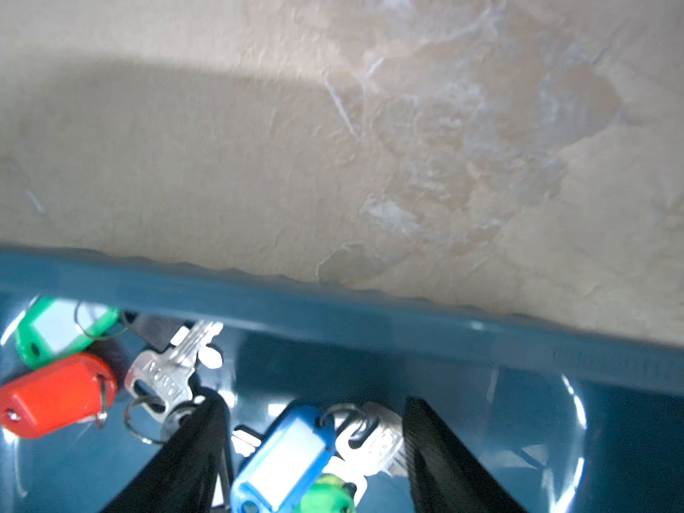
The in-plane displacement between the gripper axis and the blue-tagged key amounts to 1.0 centimetres left and 1.7 centimetres down.
